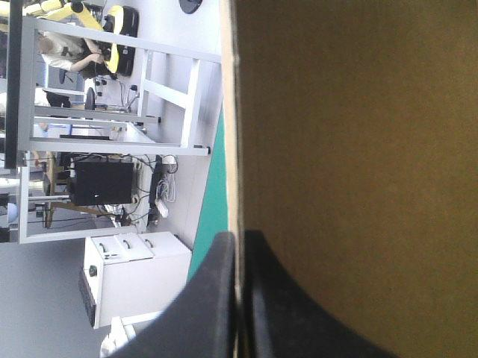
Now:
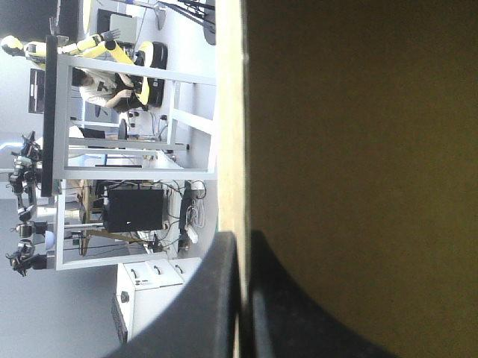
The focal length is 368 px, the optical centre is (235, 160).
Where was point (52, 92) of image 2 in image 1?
[16, 57]
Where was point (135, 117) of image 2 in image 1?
[103, 86]
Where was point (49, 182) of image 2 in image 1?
[13, 153]
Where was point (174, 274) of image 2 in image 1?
[144, 249]
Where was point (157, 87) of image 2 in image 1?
[127, 55]
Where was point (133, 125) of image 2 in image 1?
[100, 94]
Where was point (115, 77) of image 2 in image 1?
[81, 42]
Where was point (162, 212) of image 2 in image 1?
[131, 185]
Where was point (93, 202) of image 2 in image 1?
[58, 173]
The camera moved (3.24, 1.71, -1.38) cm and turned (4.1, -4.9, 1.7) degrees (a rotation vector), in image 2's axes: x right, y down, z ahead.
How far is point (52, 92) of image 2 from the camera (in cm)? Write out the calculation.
In image 1: (16, 57)
Lens distortion: small
With the camera's turn undone = (16, 57) rotated by (-4.1, 4.9, -1.7) degrees = (57, 94)
Parallax in x = 57 - 52 = 5 px, too small to triangulate
Depth ~ 184.9 cm
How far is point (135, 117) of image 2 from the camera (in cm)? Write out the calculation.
In image 1: (103, 86)
Lens distortion: small
With the camera's turn undone = (103, 86) rotated by (-4.1, 4.9, -1.7) degrees = (137, 118)
Parallax in x = 137 - 135 = 2 px, too small to triangulate
Depth ~ 476.4 cm
